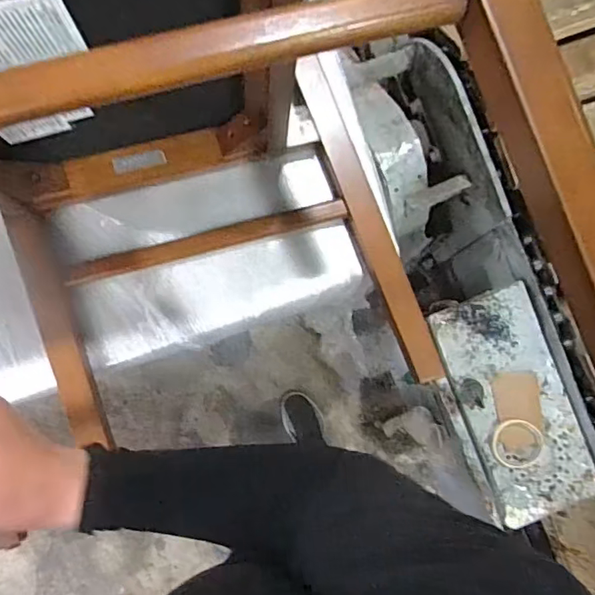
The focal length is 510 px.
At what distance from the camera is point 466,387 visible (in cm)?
87.4

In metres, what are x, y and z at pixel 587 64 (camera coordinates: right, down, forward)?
(0.482, -0.372, 0.921)

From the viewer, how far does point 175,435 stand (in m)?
1.355

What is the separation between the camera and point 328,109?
29.24 inches

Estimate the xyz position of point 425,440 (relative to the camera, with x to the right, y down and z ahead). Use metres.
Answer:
(0.260, 0.292, 0.990)

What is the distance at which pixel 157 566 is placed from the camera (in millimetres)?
1288

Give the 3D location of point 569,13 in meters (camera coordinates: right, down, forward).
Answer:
(0.459, -0.463, 0.954)

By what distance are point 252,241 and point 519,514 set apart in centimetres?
63.8

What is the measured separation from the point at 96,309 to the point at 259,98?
1.128ft

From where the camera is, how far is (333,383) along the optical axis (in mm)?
1410

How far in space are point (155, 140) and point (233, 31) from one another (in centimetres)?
42.2

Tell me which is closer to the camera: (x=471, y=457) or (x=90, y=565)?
(x=471, y=457)

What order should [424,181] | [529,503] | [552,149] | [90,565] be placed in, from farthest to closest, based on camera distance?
[90,565] → [424,181] → [529,503] → [552,149]

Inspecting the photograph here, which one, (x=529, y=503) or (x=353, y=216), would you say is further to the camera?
(x=529, y=503)

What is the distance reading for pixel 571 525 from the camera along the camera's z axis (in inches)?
39.41

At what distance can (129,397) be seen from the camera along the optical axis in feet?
4.461

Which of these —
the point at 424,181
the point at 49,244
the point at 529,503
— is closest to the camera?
the point at 49,244

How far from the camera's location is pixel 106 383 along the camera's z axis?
1.366 meters

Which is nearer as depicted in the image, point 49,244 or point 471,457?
point 49,244

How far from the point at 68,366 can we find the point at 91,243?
165mm

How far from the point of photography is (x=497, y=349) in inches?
35.29

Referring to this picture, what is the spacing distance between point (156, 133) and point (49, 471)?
1.677 feet

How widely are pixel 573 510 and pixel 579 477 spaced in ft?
0.614
